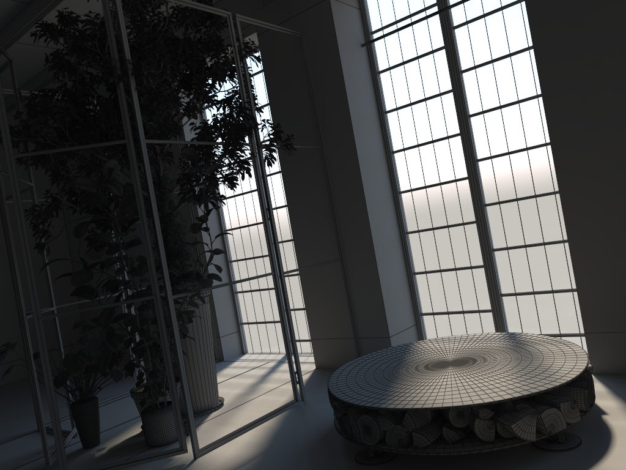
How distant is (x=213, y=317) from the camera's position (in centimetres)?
709

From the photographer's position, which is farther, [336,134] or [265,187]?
[336,134]

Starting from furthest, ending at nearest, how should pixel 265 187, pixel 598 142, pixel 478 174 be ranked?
1. pixel 478 174
2. pixel 265 187
3. pixel 598 142

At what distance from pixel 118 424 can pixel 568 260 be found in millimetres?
4265

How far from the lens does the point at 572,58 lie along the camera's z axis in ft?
12.9

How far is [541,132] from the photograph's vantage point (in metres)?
4.66

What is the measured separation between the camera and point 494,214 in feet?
16.4

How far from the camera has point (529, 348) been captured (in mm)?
3694

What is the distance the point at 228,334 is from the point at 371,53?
3.95 m

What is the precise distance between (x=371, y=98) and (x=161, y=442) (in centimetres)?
372

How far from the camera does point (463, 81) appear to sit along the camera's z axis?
5.04 meters

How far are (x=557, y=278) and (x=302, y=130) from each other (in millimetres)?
2802

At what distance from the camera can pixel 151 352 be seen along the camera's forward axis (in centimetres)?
452

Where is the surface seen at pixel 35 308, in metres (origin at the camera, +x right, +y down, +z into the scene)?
(-1.85, 0.49, 3.61)

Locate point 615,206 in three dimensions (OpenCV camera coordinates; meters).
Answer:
(2.16, -0.20, 3.87)

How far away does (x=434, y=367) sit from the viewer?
144 inches

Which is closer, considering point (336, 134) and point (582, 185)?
point (582, 185)

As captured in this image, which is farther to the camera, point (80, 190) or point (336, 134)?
point (336, 134)

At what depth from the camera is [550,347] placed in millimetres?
3638

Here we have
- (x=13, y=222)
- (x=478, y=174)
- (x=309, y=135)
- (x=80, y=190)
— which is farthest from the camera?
(x=13, y=222)

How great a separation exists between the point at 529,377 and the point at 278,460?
164 centimetres

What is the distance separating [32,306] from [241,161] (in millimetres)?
2009

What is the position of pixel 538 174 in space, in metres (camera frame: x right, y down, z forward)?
(1.96, -0.52, 4.71)
